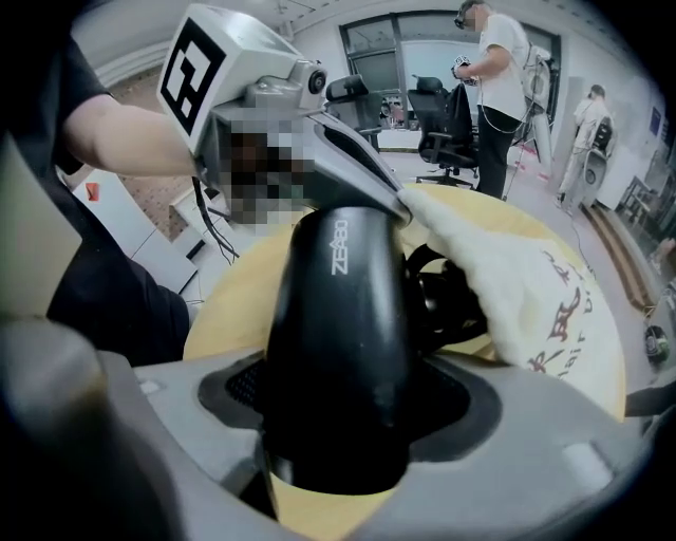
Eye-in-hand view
**Question:** Now determine: pixel <469, 151> or the black hair dryer seen at <338, 308>, which is farther from the camera?
**Answer:** Pixel <469, 151> is more distant.

